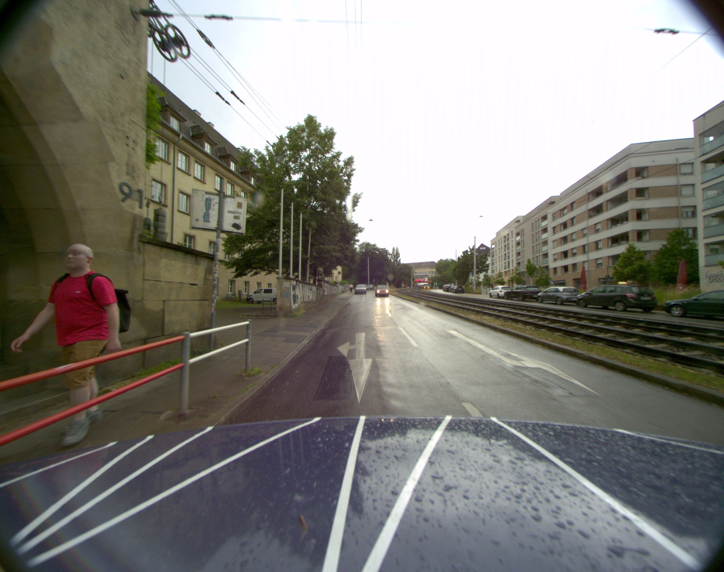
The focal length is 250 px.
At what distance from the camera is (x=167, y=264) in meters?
4.52

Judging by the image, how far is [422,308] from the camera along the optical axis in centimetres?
1694

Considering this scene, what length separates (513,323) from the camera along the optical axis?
10302 mm

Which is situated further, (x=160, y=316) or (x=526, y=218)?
(x=526, y=218)

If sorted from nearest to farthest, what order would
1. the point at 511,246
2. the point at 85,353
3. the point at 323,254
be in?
the point at 85,353 → the point at 323,254 → the point at 511,246

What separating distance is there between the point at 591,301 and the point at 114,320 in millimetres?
23300

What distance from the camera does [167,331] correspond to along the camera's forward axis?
452 centimetres

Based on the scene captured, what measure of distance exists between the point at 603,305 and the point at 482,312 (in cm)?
859

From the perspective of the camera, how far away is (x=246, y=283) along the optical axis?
3320 cm

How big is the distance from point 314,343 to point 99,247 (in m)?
5.16

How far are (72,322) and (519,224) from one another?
290ft

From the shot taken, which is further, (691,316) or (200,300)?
(691,316)

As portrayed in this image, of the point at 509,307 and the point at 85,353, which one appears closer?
the point at 85,353

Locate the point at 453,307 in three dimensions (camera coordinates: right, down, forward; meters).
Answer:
(6.14, 1.26, 17.30)

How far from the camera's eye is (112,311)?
8.41 feet

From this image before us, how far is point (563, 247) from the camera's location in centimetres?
5089

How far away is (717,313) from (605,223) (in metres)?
37.7

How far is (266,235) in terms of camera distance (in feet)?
63.4

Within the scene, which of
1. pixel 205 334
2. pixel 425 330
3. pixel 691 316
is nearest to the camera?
pixel 205 334

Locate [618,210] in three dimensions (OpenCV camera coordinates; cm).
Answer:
(3729, -1143, 3713)

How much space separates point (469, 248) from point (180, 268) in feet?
171

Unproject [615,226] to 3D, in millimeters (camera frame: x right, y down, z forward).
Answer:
(37596, -9297, 37957)

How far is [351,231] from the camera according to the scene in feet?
81.8
